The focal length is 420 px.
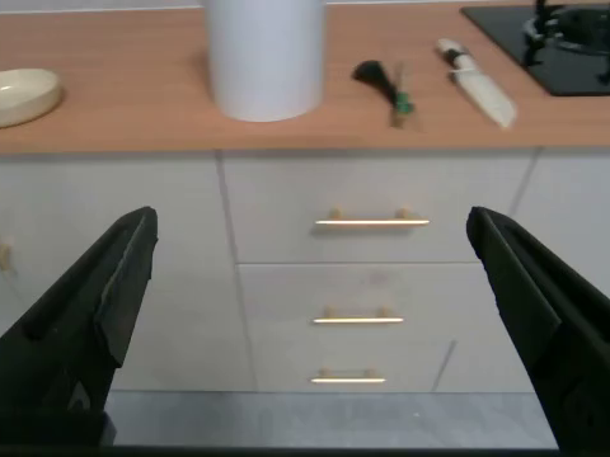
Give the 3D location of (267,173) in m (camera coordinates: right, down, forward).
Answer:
(-0.050, -0.074, 0.554)

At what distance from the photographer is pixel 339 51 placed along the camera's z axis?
661 mm

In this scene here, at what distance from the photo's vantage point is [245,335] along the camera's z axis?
0.855 m

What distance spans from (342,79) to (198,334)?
570mm

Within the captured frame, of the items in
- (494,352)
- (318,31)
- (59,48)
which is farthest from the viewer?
(494,352)

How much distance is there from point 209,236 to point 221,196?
0.088 meters

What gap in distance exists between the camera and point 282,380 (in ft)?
3.313

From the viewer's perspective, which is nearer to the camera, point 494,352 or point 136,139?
point 136,139

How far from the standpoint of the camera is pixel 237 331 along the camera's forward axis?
845 mm

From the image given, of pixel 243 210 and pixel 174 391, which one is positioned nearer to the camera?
pixel 243 210

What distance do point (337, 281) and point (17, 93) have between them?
55.4cm

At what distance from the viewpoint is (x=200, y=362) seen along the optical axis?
3.038 ft

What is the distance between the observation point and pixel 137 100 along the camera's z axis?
544 mm

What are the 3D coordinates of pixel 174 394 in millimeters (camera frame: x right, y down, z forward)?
(-326, 416, 1026)

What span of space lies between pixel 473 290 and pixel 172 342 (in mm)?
602

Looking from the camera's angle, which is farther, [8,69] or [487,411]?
[487,411]

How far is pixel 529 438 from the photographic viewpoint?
0.966 metres

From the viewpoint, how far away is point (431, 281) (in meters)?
0.733

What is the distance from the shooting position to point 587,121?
0.535 metres

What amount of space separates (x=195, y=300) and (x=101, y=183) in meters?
0.293

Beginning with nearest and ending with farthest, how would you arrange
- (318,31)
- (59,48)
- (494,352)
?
(318,31) → (59,48) → (494,352)

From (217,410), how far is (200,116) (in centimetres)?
74.8

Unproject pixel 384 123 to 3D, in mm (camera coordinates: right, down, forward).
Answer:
(97, -129, 515)
